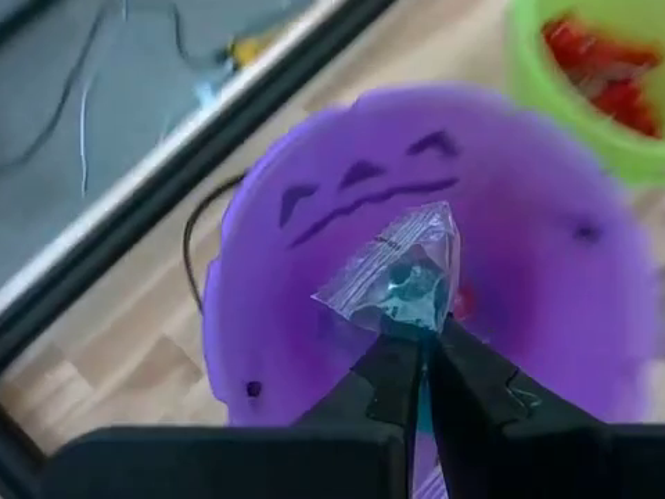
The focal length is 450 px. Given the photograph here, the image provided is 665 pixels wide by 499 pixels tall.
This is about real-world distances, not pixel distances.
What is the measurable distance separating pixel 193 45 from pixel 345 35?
110.8 cm

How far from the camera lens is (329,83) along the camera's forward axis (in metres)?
0.329

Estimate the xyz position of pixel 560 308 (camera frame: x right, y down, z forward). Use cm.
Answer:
(11.7, 3.0, 21.9)

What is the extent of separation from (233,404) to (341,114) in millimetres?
123

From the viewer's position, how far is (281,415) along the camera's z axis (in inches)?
7.85

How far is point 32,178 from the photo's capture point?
125.9cm

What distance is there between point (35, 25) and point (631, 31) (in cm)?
154.3

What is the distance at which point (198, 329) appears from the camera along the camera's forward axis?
307 millimetres

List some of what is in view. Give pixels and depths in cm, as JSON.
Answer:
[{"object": "purple bucket", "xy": [488, 264], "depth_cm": 27.7}]

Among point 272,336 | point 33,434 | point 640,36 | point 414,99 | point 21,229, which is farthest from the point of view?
point 21,229

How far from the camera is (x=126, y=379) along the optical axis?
1.004 feet

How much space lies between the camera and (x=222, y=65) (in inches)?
49.69

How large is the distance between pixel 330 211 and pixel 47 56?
4.605 feet

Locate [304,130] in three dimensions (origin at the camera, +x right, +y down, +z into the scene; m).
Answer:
(-0.011, -0.048, 0.184)

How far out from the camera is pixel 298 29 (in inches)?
12.88

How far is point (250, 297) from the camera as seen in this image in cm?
20.6

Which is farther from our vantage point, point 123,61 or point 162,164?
point 123,61
